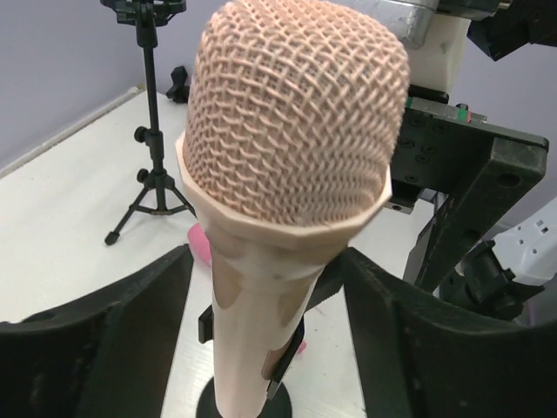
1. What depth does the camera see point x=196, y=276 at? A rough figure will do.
I'd say 50 centimetres.
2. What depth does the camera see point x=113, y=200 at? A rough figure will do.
I'd say 56 centimetres.
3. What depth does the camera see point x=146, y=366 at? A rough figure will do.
I'd say 10 centimetres.
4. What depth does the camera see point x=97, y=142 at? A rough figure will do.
I'd say 65 centimetres.
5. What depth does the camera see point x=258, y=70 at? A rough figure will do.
I'd say 7 centimetres.
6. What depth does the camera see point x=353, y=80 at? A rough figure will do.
I'd say 7 centimetres.
